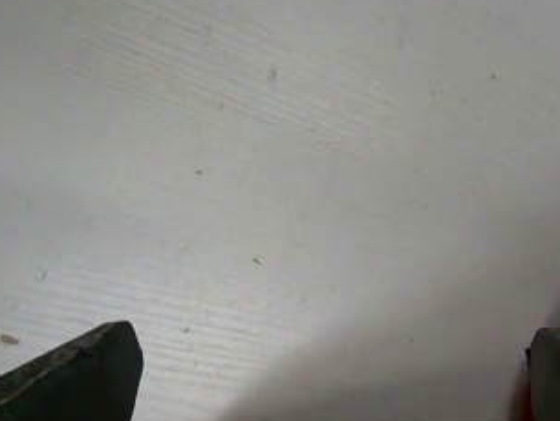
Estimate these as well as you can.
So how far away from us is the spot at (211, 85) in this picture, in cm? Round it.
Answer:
31 cm
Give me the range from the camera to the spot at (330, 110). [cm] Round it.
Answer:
32 cm
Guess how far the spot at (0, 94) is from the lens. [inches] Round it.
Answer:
11 in
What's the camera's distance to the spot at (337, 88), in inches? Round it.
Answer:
13 in
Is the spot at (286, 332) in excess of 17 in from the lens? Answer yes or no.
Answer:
No
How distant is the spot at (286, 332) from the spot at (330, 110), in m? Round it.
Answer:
0.10 m
